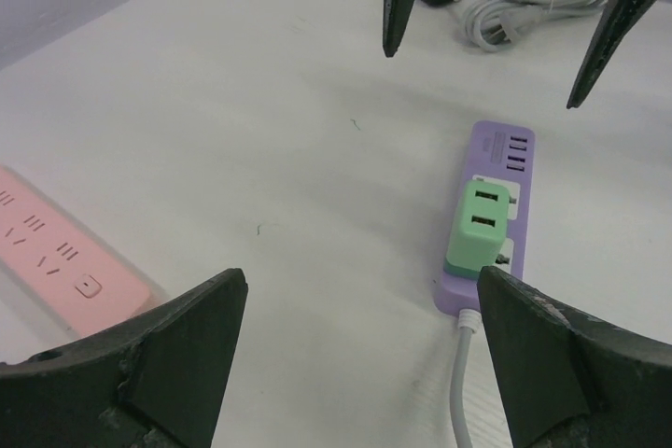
**Question:** Would the hand remain short of the pink power strip near (92, 291) following a 8.7 centimeters forward move along its axis? Yes or no?
**Answer:** no

**Question:** Robot, how far are your fingertips from the purple power strip near (499, 159)? Round it.
**Answer:** around 19 centimeters

**Question:** How far must the arm move sideways so the gripper is aligned with the pink power strip near (92, 291)? Round it.
**Answer:** left: 17 centimeters

